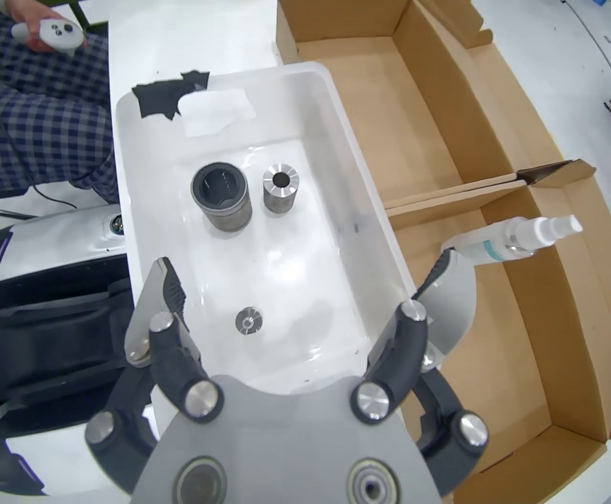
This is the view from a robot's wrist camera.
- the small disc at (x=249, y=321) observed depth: 204 millimetres
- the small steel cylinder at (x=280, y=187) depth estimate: 252 millimetres
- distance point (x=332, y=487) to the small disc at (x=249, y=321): 170 millimetres
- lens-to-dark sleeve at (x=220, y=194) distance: 246 millimetres
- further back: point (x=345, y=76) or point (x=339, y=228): point (x=345, y=76)
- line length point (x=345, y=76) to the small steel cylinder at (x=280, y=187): 233 millimetres
